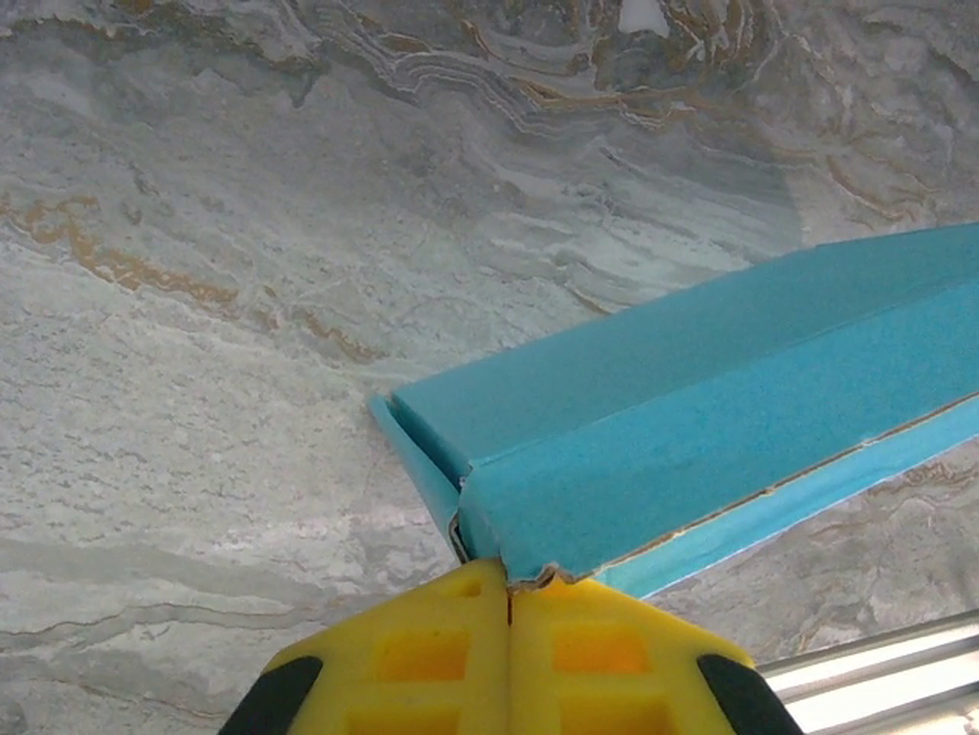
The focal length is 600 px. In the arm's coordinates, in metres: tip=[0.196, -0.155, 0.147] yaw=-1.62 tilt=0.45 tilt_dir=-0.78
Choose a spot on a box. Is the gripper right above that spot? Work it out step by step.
Box: at (630, 447)
Going straight down, the gripper lands at: (392, 424)
Error right in the picture: about 0.022 m
Error up in the picture: about 0.021 m, ignoring height (the point only appears below the landing spot because of the viewpoint)
Picture right, in the arm's axes = (cos(yaw), sin(yaw)) = (cos(-1.62), sin(-1.62)) = (-0.049, -0.999)
Picture up, in the arm's axes = (-sin(yaw), cos(yaw)) = (0.999, -0.049)
Move = error right * picture right + error up * picture up = 0.022 * (-0.049, -0.999) + 0.021 * (0.999, -0.049) = (0.020, -0.023) m
Target = tip + move = (0.196, -0.155) + (0.020, -0.023) = (0.216, -0.178) m
Length of the move = sqrt(0.020^2 + (-0.023)^2) = 0.030 m
Lined up (within 0.02 m)? 0.030 >= 0.02, so no
